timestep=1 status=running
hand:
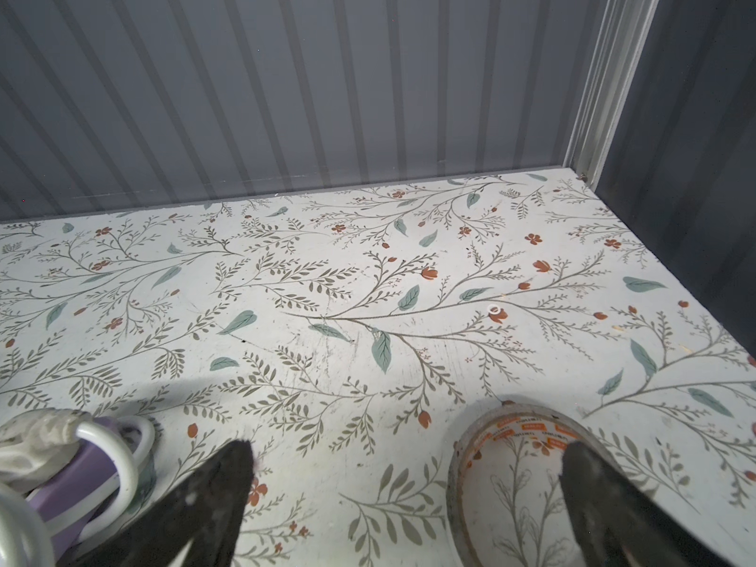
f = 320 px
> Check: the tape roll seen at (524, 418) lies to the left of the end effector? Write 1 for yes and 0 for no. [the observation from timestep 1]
0
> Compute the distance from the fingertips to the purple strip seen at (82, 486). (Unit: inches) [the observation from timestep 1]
Looks like 7.2 inches.
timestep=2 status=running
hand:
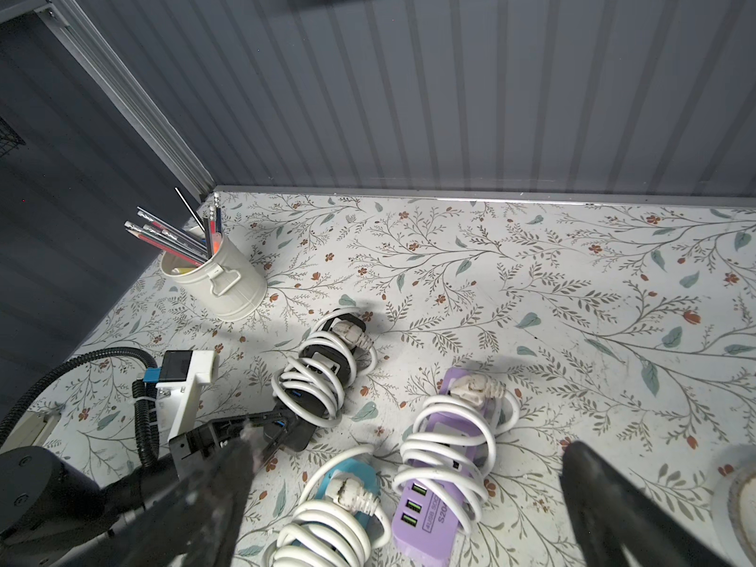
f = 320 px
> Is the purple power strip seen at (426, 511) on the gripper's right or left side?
Hmm, right.
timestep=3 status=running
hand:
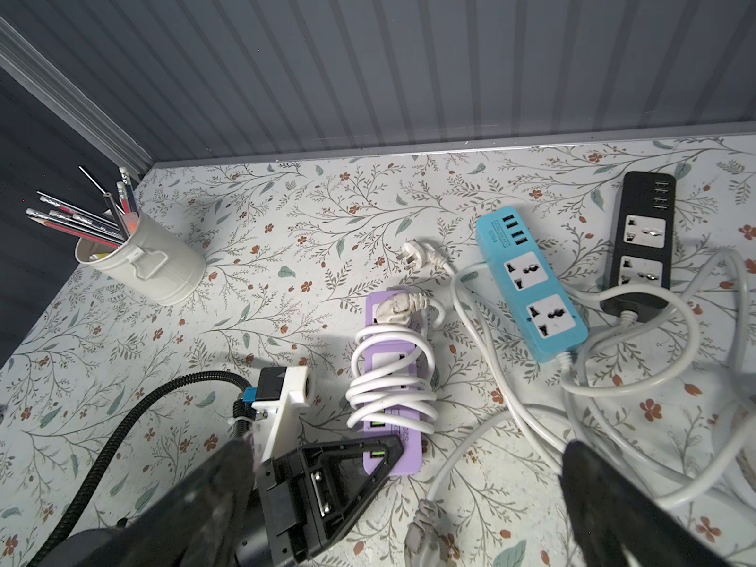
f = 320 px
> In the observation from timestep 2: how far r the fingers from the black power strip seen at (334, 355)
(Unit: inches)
11.5 inches, roughly.
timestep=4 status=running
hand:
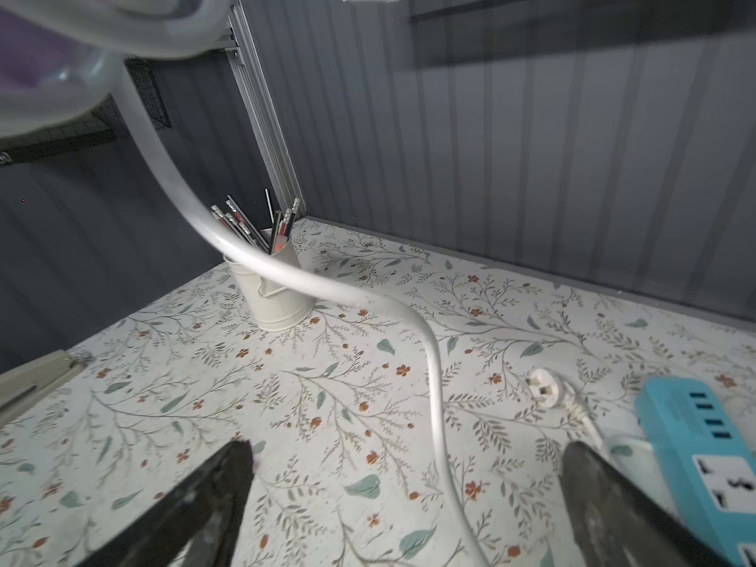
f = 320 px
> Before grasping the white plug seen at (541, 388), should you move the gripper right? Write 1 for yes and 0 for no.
1
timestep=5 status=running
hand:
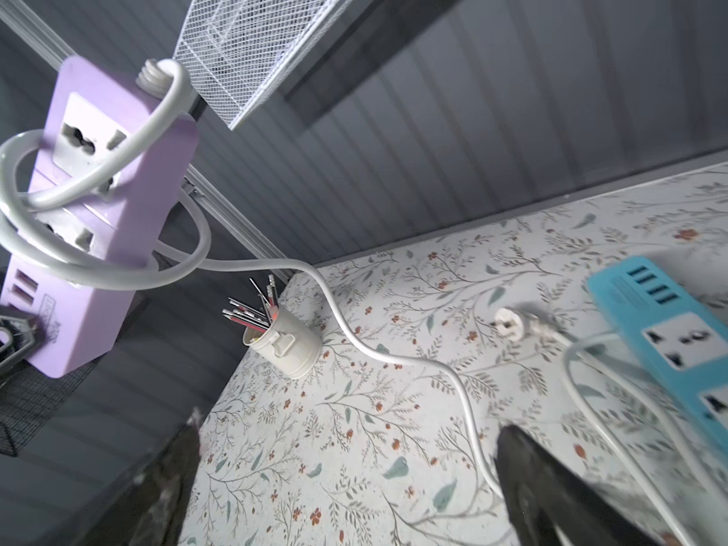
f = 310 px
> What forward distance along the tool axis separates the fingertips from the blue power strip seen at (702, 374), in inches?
3.7 inches.
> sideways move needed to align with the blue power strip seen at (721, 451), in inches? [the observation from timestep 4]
9.0 inches right.
